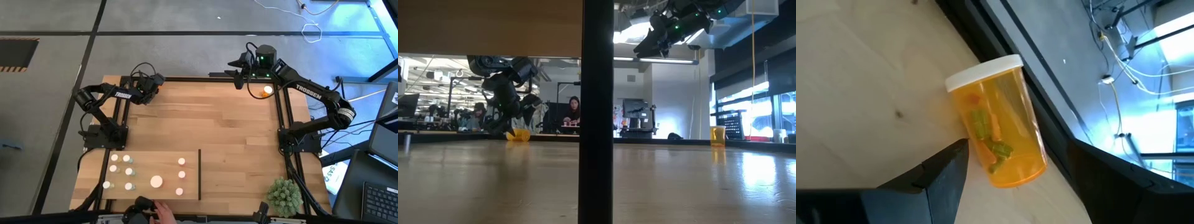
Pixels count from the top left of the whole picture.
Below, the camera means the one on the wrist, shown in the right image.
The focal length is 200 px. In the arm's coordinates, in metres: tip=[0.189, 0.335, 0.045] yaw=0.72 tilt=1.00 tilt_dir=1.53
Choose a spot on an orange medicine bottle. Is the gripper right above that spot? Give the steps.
Orange medicine bottle: pixel (998, 125)
Going straight down, the gripper lands at: (1010, 149)
Error right in the image: about -0.008 m
Error up in the image: about 0.012 m
Image right, in the arm's axes = (cos(yaw), sin(yaw)) = (cos(0.72), sin(0.72)) = (0.752, 0.659)
Image up, in the arm's axes = (-sin(yaw), cos(yaw)) = (-0.659, 0.752)
Move = error right * image right + error up * image up = -0.008 * (0.752, 0.659) + 0.012 * (-0.659, 0.752) = (-0.014, 0.004) m
Target = tip + move = (0.189, 0.335) + (-0.014, 0.004) = (0.175, 0.339) m
Length of the move = sqrt((-0.014)^2 + 0.004^2) = 0.015 m
Lined up (within 0.02 m)? 0.015 < 0.02, so yes
